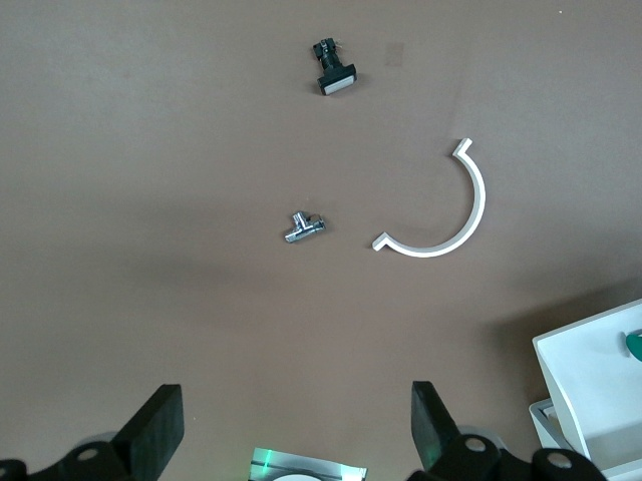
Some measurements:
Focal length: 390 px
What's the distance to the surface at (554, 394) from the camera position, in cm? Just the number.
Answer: 50.6
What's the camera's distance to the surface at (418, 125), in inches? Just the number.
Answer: 20.7
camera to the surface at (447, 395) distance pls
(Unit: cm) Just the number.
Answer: 61.6
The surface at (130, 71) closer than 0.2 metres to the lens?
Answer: no
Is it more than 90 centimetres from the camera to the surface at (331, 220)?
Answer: no
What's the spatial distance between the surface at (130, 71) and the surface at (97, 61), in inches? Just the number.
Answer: 1.8
